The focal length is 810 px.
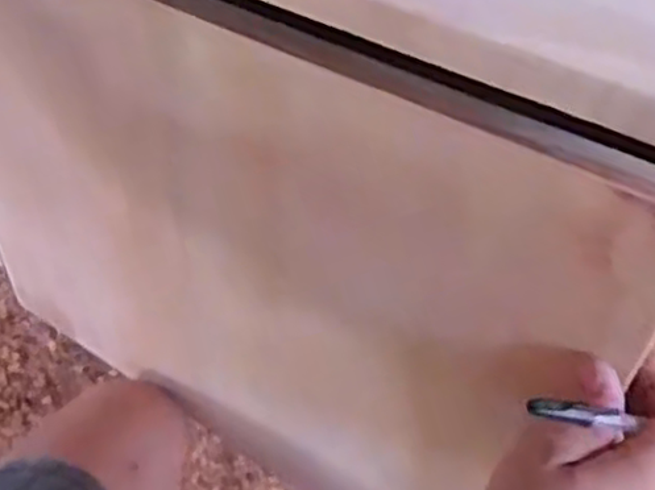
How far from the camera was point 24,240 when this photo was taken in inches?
29.08

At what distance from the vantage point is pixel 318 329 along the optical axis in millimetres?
552

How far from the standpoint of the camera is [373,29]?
1.074 ft

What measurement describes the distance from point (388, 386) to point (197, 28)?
0.896ft

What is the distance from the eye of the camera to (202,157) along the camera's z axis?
49.3 cm

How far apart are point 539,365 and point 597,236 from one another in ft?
0.34

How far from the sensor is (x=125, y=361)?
2.511 feet

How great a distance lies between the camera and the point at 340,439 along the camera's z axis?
0.65 m

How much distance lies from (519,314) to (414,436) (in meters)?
0.19

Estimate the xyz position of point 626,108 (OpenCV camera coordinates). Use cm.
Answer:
(10.4, -4.9, 29.0)

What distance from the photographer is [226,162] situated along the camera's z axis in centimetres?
48.6

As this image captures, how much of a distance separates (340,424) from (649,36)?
0.40 m

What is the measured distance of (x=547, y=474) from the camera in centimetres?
41.8

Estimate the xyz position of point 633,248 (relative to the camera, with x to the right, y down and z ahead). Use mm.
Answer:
(129, 0, 363)

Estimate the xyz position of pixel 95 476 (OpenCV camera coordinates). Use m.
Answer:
(-0.179, 0.175, 0.634)

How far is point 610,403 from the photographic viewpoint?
1.361 ft
